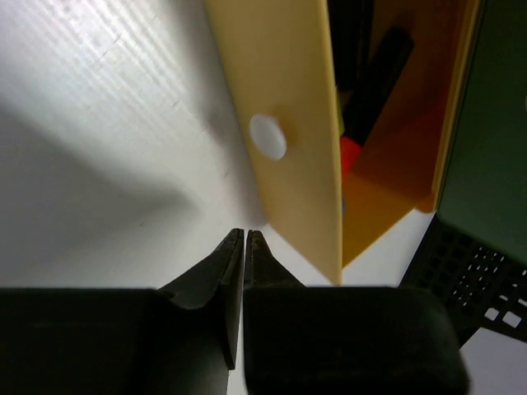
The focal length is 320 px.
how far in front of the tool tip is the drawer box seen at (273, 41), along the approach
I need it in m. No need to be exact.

Close to 0.03 meters.

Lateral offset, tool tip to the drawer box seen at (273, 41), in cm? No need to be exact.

1 centimeter to the right, approximately.

